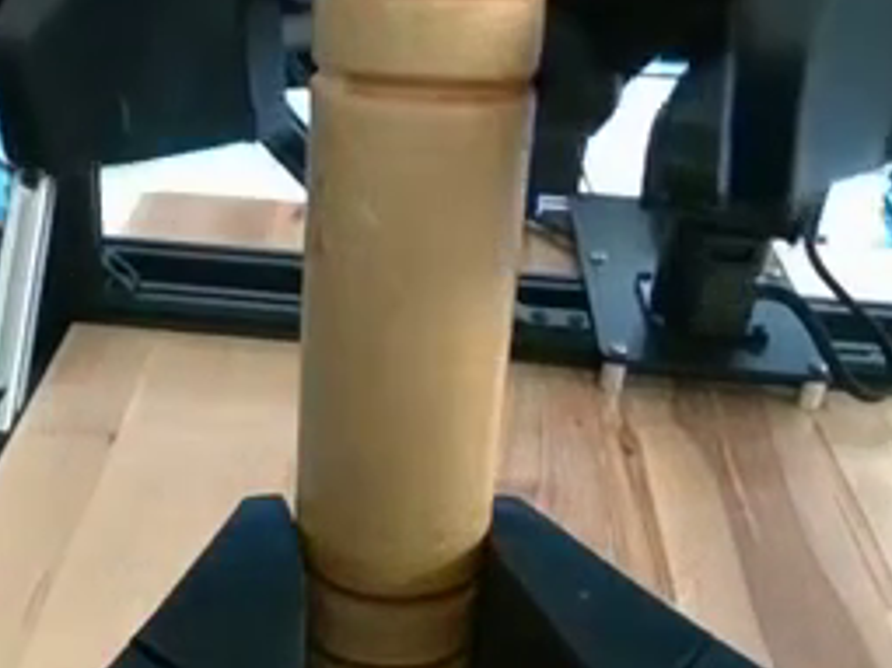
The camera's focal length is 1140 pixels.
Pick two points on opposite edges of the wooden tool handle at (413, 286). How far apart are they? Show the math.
Real size ~ 1.6 cm
Edge pixels: (307, 279), (516, 293)
Size in the image = sqrt((516 - 307)**2 + (293 - 279)**2) = 209 px
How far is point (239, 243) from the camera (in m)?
0.74
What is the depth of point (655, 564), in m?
0.50
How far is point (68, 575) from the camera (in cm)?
48.5
